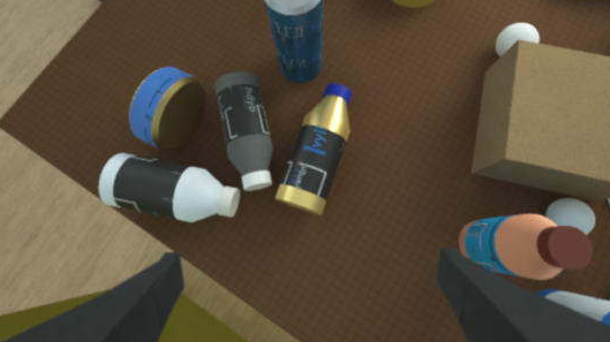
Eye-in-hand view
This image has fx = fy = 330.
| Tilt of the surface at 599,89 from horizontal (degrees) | 0° |
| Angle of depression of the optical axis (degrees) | 78° |
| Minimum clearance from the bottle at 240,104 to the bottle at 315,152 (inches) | 0.4 inches |
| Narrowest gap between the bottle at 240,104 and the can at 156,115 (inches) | 0.5 inches |
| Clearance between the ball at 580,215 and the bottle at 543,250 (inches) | 1.5 inches |
